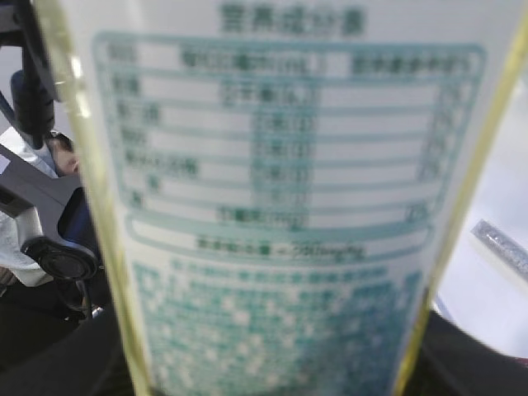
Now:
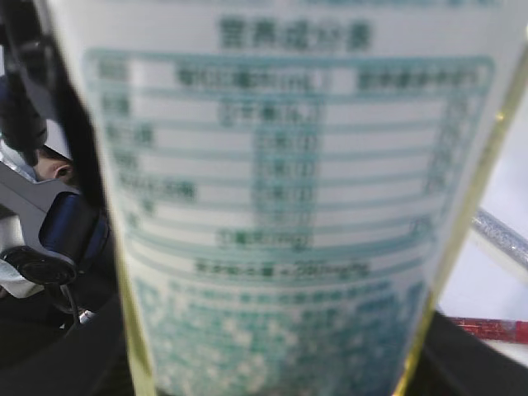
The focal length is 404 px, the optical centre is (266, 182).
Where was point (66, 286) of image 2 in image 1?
[82, 282]
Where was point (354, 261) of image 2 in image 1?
moved
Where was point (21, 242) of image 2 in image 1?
[40, 232]
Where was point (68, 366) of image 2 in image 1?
on the gripper
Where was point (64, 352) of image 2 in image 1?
on the gripper
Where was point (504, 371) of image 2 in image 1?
on the gripper
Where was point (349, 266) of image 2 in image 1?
moved
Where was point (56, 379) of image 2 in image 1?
on the gripper
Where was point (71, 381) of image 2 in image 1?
on the gripper
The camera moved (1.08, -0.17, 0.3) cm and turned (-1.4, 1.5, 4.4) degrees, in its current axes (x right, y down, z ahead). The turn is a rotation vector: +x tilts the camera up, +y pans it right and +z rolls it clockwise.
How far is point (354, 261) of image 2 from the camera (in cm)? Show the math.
In image 1: it moved, so can't triangulate
Estimated depth: about 4.7 cm
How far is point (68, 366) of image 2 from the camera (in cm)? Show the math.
In image 1: it moves with the camera, so can't triangulate
Estimated depth: about 6.7 cm
